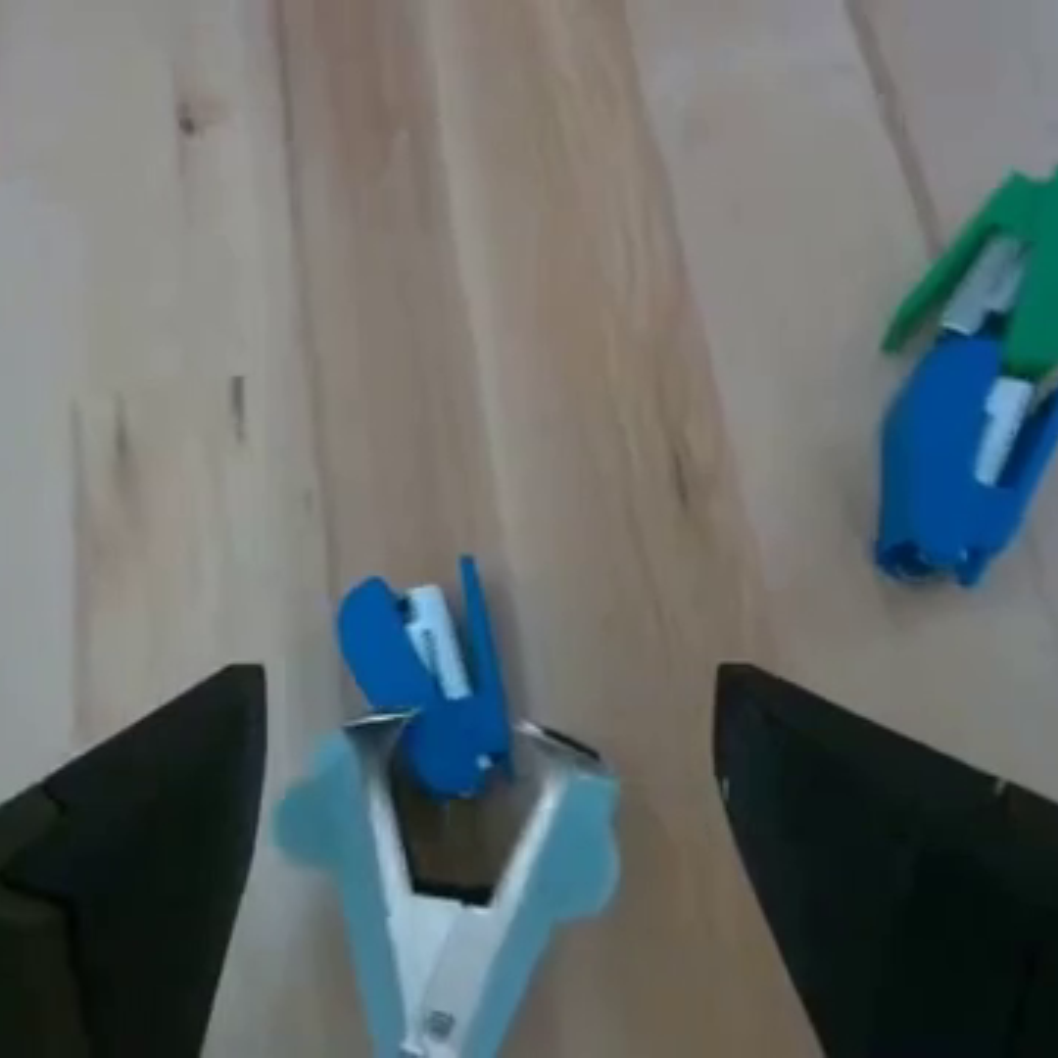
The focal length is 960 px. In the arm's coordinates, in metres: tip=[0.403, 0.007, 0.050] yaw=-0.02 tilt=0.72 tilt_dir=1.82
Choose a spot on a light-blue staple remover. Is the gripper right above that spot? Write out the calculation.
Light-blue staple remover: at (448, 865)
Spot straight below the gripper: (533, 745)
Error right in the image ≈ -0.017 m
Error up in the image ≈ -0.017 m
Image right, in the arm's axes = (cos(yaw), sin(yaw)) = (cos(-0.02), sin(-0.02)) = (1.000, -0.020)
Image up, in the arm's axes = (-sin(yaw), cos(yaw)) = (0.020, 1.000)
Move = error right × image right + error up × image up = -0.017 × (1.000, -0.020) + (-0.017) × (0.020, 1.000) = (-0.017, -0.017) m
Target = tip + move = (0.403, 0.007) + (-0.017, -0.017) = (0.386, -0.010) m
Distance to move = √((-0.017)² + (-0.017)²) = 0.024 m
Lined up (within 0.02 m)? 0.024 ≥ 0.02, so no
